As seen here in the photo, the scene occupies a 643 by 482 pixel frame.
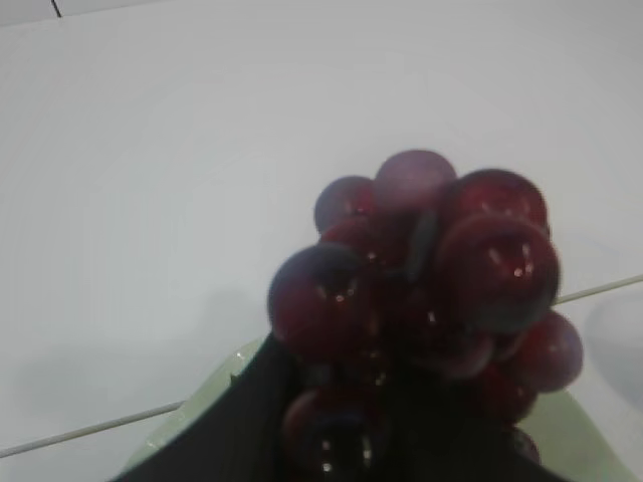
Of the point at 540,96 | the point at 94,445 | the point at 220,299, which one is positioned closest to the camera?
the point at 94,445

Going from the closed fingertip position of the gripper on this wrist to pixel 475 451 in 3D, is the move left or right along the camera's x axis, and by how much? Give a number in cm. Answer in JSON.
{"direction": "right", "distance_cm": 1.9}

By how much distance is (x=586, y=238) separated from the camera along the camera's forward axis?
356mm

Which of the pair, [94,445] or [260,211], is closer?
[94,445]

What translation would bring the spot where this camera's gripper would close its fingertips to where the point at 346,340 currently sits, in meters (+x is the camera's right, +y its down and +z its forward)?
(0.002, -0.013, -0.039)

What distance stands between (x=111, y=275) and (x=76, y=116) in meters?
0.223

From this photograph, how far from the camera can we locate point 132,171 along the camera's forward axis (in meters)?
0.432

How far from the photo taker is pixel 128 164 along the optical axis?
440 millimetres

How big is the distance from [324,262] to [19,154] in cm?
47.1

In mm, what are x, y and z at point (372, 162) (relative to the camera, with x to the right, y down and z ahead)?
(43, -54, 428)

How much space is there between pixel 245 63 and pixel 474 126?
264 mm

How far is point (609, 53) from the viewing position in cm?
52.9

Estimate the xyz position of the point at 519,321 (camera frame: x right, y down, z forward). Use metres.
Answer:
(0.031, 0.015, 0.078)

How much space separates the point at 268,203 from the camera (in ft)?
1.304

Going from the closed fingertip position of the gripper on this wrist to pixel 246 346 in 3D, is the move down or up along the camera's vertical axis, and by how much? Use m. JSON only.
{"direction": "down", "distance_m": 0.044}

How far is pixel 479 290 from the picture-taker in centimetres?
7.7

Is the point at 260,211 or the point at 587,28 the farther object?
the point at 587,28

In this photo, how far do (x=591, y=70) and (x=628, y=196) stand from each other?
189mm

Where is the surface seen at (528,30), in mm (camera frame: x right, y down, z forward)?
(238, -224, 574)

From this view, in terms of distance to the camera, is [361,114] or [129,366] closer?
[129,366]

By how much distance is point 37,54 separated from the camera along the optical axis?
0.593 m

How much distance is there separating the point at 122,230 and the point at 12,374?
0.123m

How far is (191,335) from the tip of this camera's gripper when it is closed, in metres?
0.218

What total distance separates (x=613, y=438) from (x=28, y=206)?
1.440ft

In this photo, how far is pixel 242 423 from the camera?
0.076 metres

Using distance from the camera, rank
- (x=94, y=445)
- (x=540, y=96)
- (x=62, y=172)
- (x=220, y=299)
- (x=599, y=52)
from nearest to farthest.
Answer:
(x=94, y=445)
(x=220, y=299)
(x=62, y=172)
(x=540, y=96)
(x=599, y=52)

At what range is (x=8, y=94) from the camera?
533mm
